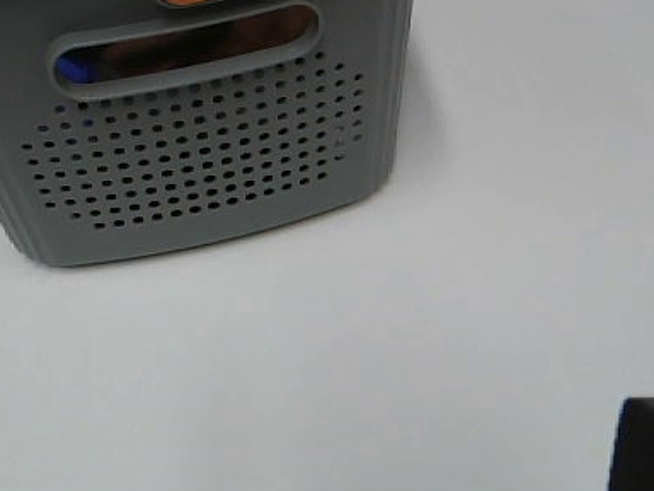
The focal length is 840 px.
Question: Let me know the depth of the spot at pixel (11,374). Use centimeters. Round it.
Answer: The spot at pixel (11,374) sits about 43 centimeters away.

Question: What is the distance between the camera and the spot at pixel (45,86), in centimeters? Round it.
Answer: I'd say 36 centimeters.

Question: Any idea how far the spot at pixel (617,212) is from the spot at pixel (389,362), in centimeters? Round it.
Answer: 17 centimeters

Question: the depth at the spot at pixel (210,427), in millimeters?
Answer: 404 millimeters or so.

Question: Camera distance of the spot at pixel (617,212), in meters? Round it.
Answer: The spot at pixel (617,212) sits about 0.49 meters away.

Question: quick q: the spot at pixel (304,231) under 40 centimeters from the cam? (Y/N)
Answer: N

